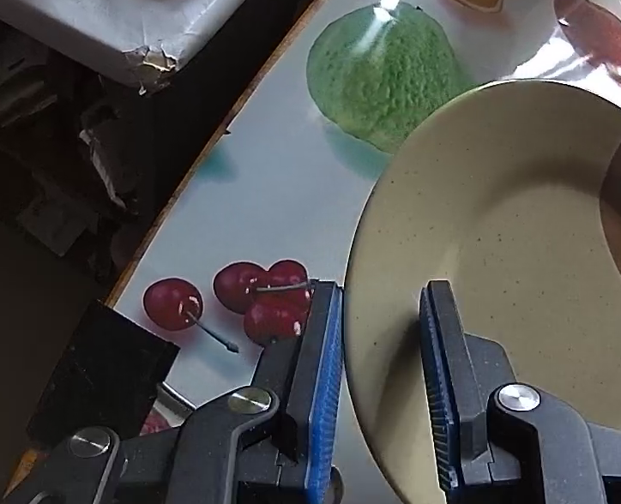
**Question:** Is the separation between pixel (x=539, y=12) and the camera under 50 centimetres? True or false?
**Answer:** true

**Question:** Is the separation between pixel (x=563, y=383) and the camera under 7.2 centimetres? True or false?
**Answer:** false

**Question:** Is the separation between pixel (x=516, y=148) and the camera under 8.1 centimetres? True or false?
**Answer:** false

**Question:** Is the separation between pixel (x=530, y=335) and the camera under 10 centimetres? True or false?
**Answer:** false

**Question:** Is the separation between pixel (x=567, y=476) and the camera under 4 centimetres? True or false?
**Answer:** false

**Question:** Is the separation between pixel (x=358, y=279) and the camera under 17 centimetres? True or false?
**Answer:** true

